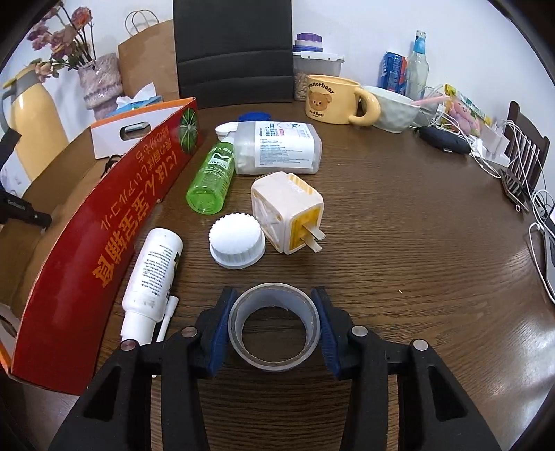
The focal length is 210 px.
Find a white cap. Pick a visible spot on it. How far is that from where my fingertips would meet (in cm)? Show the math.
Where the fingertips would meet: pixel (275, 294), depth ~ 12.9 cm
White cap: pixel (236, 237), depth ~ 14.1 cm
Ahead = object depth - fingertip depth = 14.1 - 12.9 = 1.2 cm
Right of the fingertips ~ -2.7 cm
Down from the fingertips ~ -3.5 cm
Straight-line distance = sqrt(ahead**2 + right**2 + down**2) = sqrt(1.2**2 + (-2.7)**2 + (-3.5)**2) = 4.6 cm
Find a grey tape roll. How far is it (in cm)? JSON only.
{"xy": [266, 295], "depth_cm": 11.5}
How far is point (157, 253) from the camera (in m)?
0.120
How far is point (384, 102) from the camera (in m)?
0.263
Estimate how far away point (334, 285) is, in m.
0.134
